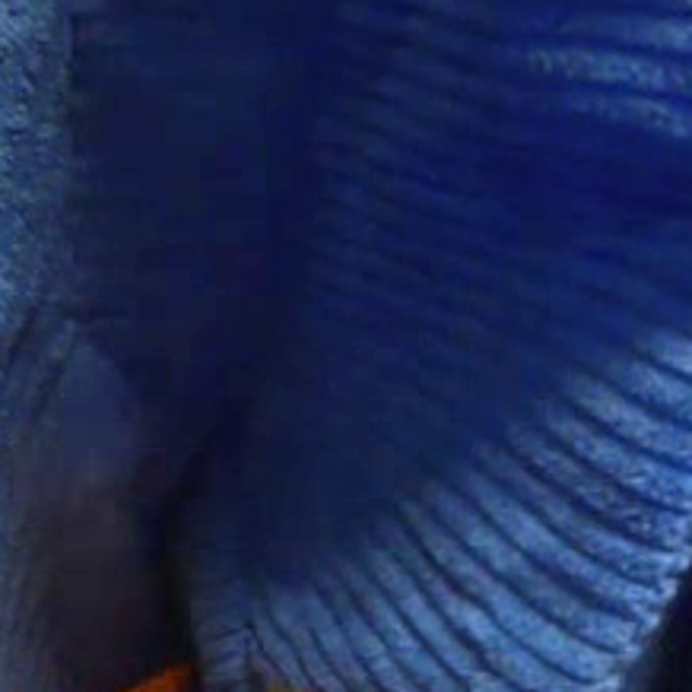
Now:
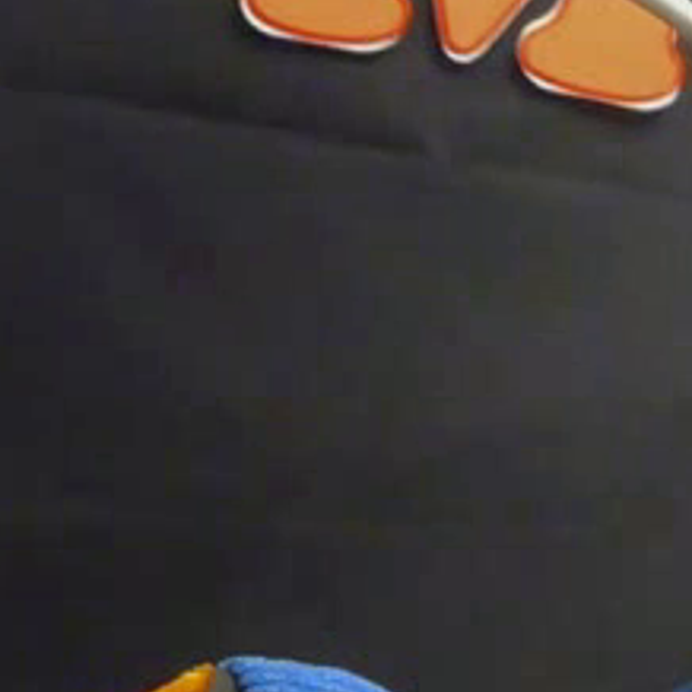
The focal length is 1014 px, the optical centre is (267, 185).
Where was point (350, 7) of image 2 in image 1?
hidden
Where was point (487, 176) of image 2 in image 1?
hidden
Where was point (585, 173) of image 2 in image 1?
out of view
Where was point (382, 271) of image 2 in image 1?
hidden
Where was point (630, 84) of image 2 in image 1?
out of view
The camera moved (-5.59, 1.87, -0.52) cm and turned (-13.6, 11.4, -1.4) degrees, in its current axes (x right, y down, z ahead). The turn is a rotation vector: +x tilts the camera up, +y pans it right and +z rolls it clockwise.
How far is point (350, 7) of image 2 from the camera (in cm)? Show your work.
Match in image 1: hidden, so can't triangulate
Depth by eye ≈ 67.5 cm
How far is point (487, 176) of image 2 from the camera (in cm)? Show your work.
Match in image 1: hidden, so can't triangulate
Depth by eye ≈ 73.9 cm
